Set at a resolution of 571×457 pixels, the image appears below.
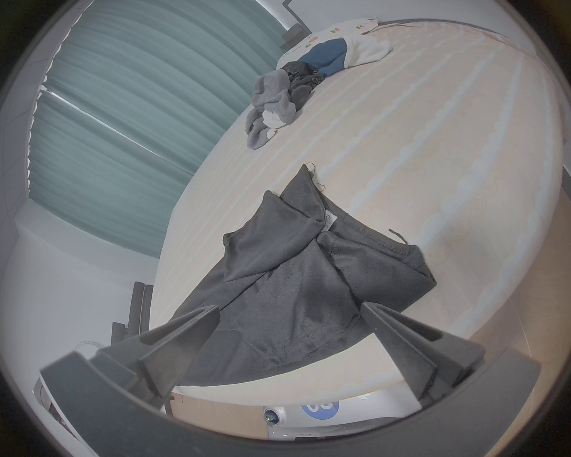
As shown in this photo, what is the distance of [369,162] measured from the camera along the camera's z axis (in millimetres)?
168

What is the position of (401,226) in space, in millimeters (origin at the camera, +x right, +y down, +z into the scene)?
(106, -2, 123)

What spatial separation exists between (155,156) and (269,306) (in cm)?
183.2

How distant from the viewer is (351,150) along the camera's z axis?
0.193 meters

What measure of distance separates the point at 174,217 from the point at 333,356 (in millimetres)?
1349

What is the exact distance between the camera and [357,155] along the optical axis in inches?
7.22

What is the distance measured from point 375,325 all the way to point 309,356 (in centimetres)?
9.0

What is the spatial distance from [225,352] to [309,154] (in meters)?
0.345

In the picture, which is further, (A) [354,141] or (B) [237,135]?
(B) [237,135]

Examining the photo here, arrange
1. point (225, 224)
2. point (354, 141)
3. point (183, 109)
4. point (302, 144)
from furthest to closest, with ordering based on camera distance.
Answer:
point (183, 109) > point (225, 224) > point (302, 144) > point (354, 141)

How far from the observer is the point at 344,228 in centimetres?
15.9

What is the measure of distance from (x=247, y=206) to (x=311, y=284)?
0.718 ft

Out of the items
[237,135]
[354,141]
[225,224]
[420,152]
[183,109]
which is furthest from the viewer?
[183,109]

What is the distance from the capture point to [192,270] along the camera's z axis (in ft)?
1.298

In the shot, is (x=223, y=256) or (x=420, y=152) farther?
(x=223, y=256)

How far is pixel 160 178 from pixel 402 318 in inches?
78.76

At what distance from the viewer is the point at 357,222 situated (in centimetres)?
15.2

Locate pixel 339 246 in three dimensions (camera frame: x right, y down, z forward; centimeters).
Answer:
(5.2, 1.7, 14.5)

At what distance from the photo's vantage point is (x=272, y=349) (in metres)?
0.143

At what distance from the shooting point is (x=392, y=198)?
0.137 m

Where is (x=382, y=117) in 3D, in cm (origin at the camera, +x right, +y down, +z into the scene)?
(14.2, -16.3, 17.6)

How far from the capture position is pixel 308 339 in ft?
0.416

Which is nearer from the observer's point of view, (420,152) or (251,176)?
(420,152)
